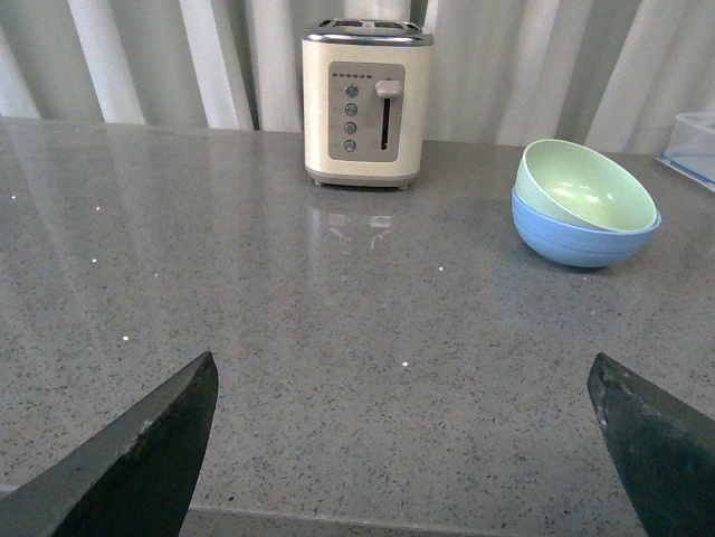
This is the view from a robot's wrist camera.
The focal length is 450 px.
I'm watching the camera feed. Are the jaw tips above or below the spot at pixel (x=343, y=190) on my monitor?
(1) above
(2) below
2
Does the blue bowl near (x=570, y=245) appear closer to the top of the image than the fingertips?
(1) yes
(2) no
1
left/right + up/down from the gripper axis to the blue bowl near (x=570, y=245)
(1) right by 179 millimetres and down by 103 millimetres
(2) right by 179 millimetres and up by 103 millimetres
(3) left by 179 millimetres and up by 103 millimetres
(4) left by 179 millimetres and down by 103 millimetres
1
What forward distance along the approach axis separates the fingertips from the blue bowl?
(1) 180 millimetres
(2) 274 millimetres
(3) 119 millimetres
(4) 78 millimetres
2
